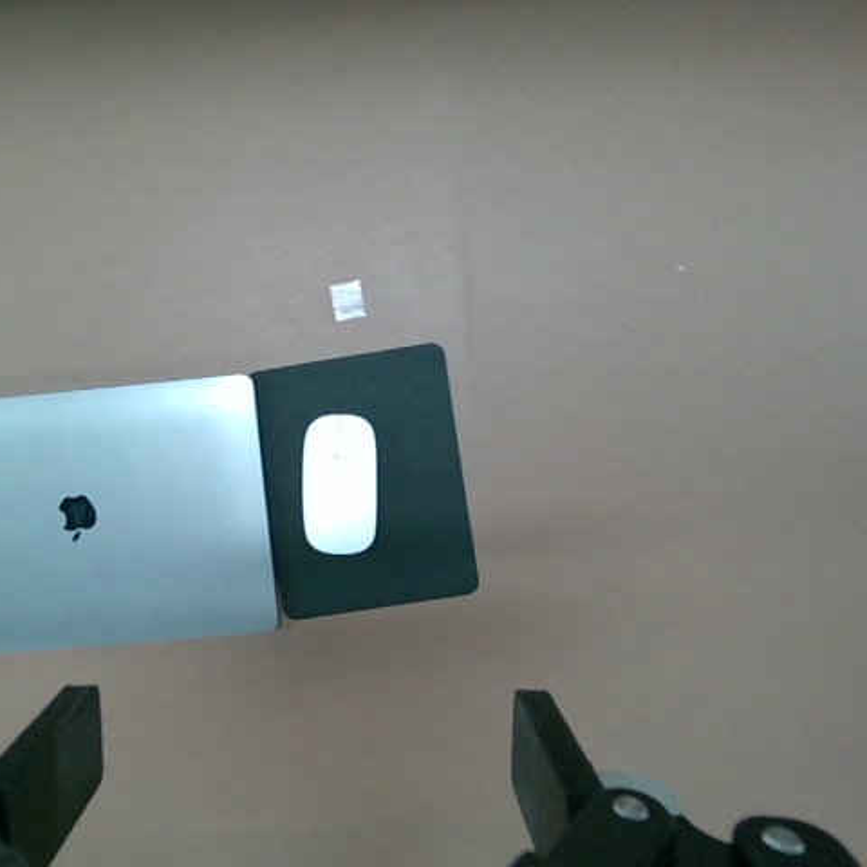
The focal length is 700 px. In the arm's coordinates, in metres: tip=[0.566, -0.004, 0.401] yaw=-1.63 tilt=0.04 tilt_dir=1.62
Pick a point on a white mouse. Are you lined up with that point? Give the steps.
White mouse: pixel (340, 477)
Spot straight below the gripper: (362, 472)
Error right in the picture: about -0.018 m
Error up in the picture: about -0.004 m
Picture right, in the arm's axes = (cos(yaw), sin(yaw)) = (cos(-1.63), sin(-1.63)) = (-0.059, -0.998)
Picture up, in the arm's axes = (-sin(yaw), cos(yaw)) = (0.998, -0.059)
Move = error right * picture right + error up * picture up = -0.018 * (-0.059, -0.998) + (-0.004) * (0.998, -0.059) = (-0.003, 0.018) m
Goal = tip + move = (0.566, -0.004) + (-0.003, 0.018) = (0.563, 0.014) m
Length of the move = sqrt((-0.003)^2 + 0.018^2) = 0.018 m
Lined up (within 0.02 m)? 0.018 < 0.02, so yes
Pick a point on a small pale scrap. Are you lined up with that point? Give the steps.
Small pale scrap: pixel (349, 306)
Spot straight below the gripper: (362, 472)
Error right in the picture: about -0.008 m
Error up in the picture: about 0.133 m
Picture right, in the arm's axes = (cos(yaw), sin(yaw)) = (cos(-1.63), sin(-1.63)) = (-0.059, -0.998)
Picture up, in the arm's axes = (-sin(yaw), cos(yaw)) = (0.998, -0.059)
Move = error right * picture right + error up * picture up = -0.008 * (-0.059, -0.998) + 0.133 * (0.998, -0.059) = (0.133, 0.000) m
Goal = tip + move = (0.566, -0.004) + (0.133, 0.000) = (0.699, -0.004) m
Length of the move = sqrt(0.133^2 + 0.000^2) = 0.133 m
Lined up (within 0.02 m)? 0.133 >= 0.02, so no
